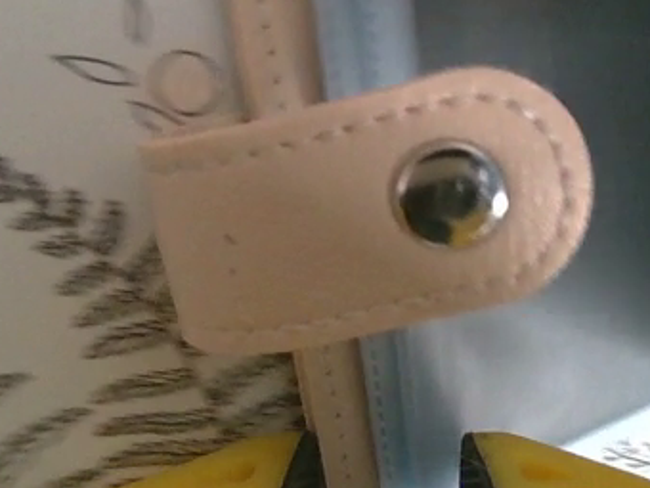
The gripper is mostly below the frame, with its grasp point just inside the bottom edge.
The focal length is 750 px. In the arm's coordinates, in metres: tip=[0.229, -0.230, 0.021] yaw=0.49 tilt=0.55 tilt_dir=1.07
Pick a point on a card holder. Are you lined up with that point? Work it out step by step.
Card holder: pixel (331, 211)
Spot straight below the gripper: (388, 463)
Gap right in the image ≈ -0.013 m
Gap up in the image ≈ 0.037 m
Image right, in the arm's axes = (cos(yaw), sin(yaw)) = (cos(0.49), sin(0.49)) = (0.882, 0.471)
Image up, in the arm's axes = (-sin(yaw), cos(yaw)) = (-0.471, 0.882)
Move = gap right × image right + gap up × image up = -0.013 × (0.882, 0.471) + 0.037 × (-0.471, 0.882) = (-0.029, 0.027) m
Goal = tip + move = (0.229, -0.230) + (-0.029, 0.027) = (0.200, -0.203) m
Distance to move = √((-0.029)² + 0.027²) = 0.040 m
Lined up (within 0.02 m)? 0.040 ≥ 0.02, so no
